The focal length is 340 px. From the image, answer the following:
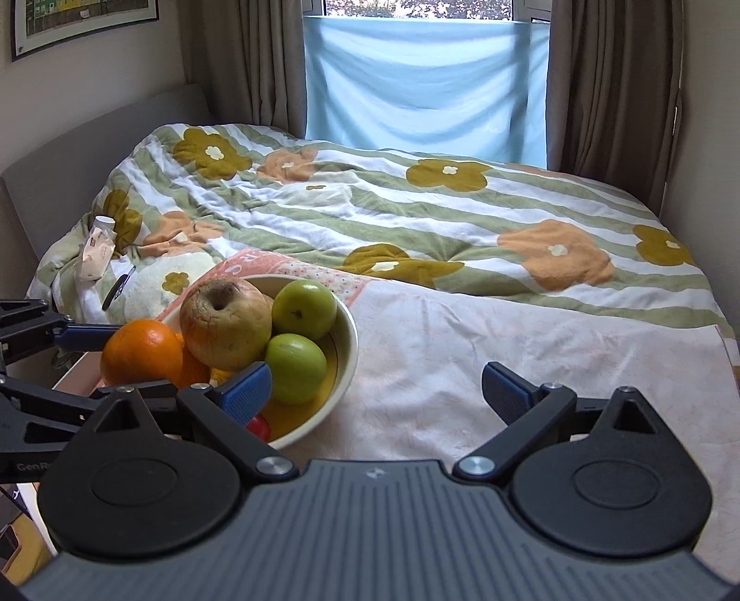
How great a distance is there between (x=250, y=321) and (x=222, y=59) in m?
1.606

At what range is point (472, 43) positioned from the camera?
1.123m

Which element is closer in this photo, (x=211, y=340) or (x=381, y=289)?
(x=211, y=340)

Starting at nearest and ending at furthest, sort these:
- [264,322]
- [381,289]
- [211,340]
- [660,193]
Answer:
[211,340]
[264,322]
[381,289]
[660,193]

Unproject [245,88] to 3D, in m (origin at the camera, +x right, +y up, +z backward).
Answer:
(-0.593, 0.908, -1.326)

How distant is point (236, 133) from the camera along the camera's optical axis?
50.76 inches

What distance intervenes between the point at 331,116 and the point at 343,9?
54.8 cm

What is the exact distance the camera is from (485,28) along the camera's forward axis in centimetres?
106.5

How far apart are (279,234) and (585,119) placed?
46.80 inches

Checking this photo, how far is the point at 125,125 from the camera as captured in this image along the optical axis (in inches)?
38.86

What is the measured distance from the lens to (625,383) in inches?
9.56

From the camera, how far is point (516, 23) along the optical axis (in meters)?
1.005

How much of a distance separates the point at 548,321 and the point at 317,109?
1.552 meters

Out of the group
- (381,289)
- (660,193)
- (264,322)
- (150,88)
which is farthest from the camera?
(150,88)

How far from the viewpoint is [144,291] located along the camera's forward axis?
647 mm

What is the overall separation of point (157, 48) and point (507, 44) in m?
1.556

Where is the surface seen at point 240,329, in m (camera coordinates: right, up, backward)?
(-0.091, -0.030, -0.221)

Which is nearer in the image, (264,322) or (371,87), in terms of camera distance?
(264,322)

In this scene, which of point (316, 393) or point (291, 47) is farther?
point (291, 47)

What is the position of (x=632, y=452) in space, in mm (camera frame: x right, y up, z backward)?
(53, -35, -50)

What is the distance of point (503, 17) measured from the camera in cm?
103.1

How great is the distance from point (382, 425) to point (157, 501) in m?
0.215

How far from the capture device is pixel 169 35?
110.7 centimetres
